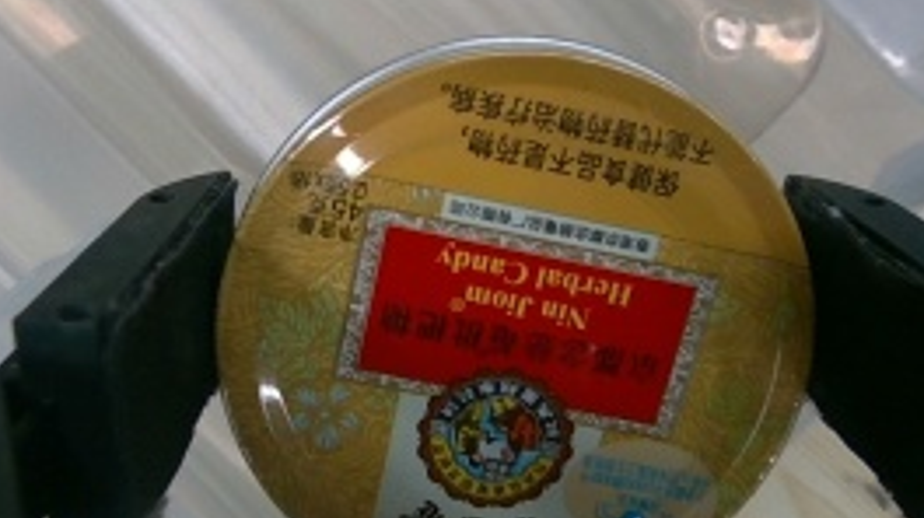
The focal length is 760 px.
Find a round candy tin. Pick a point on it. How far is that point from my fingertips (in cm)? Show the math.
Where the fingertips would meet: at (499, 218), depth ≈ 11.2 cm
Round candy tin: at (516, 299), depth ≈ 7.7 cm
Ahead = object depth − fingertip depth = 7.7 − 11.2 = -3.5 cm
Right of the fingertips ≈ -0.1 cm
Down from the fingertips ≈ 0.6 cm
Distance = √(ahead² + right² + down²) = √((-3.5)² + (-0.1)² + 0.6²) = 3.6 cm
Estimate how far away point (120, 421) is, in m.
0.063
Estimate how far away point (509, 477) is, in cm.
8.0
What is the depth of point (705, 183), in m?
0.077
